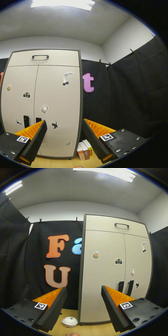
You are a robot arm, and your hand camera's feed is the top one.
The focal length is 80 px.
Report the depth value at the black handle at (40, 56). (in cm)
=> 38.7 centimeters.
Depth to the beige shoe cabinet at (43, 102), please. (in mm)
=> 322 millimeters.
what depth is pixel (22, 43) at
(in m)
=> 1.149 meters.
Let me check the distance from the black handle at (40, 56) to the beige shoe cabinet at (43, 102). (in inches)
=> 13.2 inches.
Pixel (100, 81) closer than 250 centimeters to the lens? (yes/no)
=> Yes.
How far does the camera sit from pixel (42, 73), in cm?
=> 36.2 centimeters.
